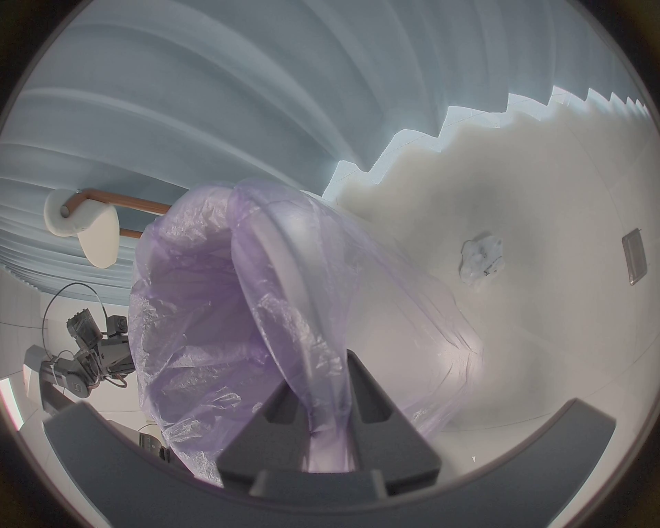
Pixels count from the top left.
<question>I want to know how far the surface at (442, 267) is from the camera. Report lengths in centimetres.</question>
<answer>37 cm</answer>
<question>Tell me how far into the scene the surface at (445, 152) sits, measured from the camera. Report lengths in centimetres.</question>
<answer>38 cm</answer>
<question>The surface at (185, 175) — depth (centimetres)?</question>
<answer>36 cm</answer>
<question>When you look at this photo, can you tell me which of the two, the surface at (390, 125) or the surface at (491, 264), is positioned farther away from the camera that took it?</question>
<answer>the surface at (390, 125)</answer>
<question>How far off is the surface at (451, 254) from whoever took this picture (centimetres)?</question>
<answer>36 cm</answer>
<question>Range to the surface at (453, 187) (centimetres)?</question>
<answer>37 cm</answer>
<question>The surface at (445, 152) from the surface at (491, 264), distance (centimetres)?</question>
<answer>34 cm</answer>
